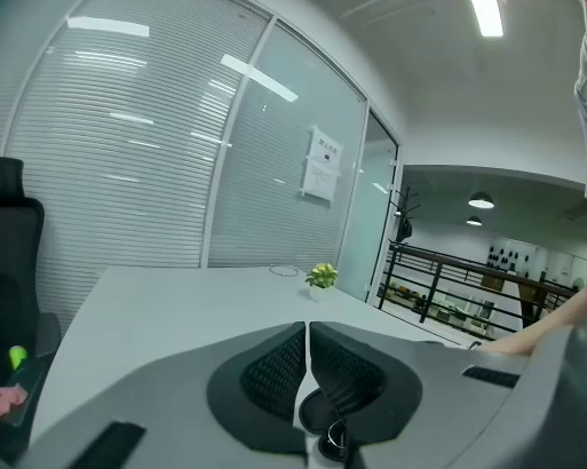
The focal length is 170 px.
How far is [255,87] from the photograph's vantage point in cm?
77.0

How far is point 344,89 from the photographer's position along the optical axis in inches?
45.15

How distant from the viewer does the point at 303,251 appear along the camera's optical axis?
1211 millimetres

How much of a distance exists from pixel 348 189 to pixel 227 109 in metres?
1.052

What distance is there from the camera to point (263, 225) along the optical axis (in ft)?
3.250

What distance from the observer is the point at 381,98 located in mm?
1471

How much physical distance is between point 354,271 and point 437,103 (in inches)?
104.73

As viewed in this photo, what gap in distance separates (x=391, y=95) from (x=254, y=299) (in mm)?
2550

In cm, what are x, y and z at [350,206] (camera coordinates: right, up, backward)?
(48.7, 24.3, -141.9)

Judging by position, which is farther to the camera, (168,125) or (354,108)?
(354,108)

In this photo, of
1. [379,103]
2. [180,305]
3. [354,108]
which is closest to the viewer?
[180,305]

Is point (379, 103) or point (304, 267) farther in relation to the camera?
point (379, 103)

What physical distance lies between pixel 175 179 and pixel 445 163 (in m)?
2.626

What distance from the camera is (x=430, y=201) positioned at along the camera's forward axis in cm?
346.7

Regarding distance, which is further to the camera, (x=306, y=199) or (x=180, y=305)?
(x=306, y=199)

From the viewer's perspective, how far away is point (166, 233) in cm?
68.3

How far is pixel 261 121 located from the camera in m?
0.845

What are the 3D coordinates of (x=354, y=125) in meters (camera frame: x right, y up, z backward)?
(0.502, 0.935, -1.279)

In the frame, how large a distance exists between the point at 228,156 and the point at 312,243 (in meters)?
0.795

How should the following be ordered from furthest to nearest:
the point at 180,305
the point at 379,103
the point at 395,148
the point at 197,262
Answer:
1. the point at 395,148
2. the point at 379,103
3. the point at 197,262
4. the point at 180,305

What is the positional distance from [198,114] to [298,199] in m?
0.718

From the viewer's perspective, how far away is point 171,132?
1.974ft

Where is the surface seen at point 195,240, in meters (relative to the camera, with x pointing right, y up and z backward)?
(-0.470, -0.028, -0.770)
